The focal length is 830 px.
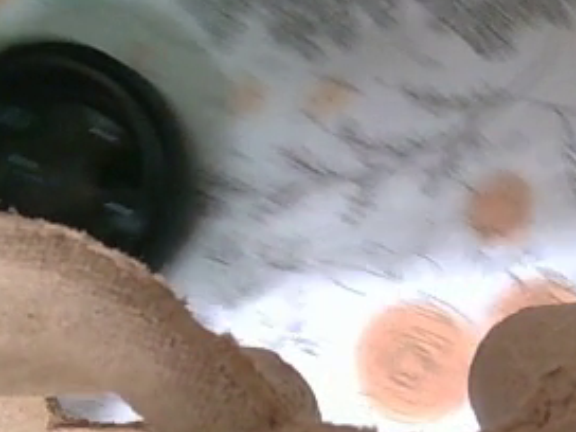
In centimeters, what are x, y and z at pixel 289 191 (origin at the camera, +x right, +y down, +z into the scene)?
(0.1, -0.8, 27.5)

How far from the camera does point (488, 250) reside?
0.825 ft

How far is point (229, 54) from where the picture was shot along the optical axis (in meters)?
0.289

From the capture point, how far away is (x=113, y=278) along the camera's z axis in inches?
3.21

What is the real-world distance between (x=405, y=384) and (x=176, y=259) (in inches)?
3.45

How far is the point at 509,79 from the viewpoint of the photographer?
0.257 meters

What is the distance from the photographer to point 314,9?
28.1 cm

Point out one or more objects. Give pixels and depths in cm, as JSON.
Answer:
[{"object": "flat black disc", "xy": [51, 142], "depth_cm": 28.2}]

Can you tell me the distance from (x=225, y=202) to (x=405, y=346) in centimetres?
7.7

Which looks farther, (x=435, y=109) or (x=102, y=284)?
(x=435, y=109)

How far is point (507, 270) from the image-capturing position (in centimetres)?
24.9

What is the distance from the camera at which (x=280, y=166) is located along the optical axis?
27.7 centimetres

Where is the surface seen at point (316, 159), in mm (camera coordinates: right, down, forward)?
(10, -18, 274)

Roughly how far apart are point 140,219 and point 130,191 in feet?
0.034

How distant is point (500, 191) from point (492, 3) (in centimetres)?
6.2

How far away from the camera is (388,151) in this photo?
266 mm

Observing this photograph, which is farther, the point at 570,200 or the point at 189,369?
the point at 570,200
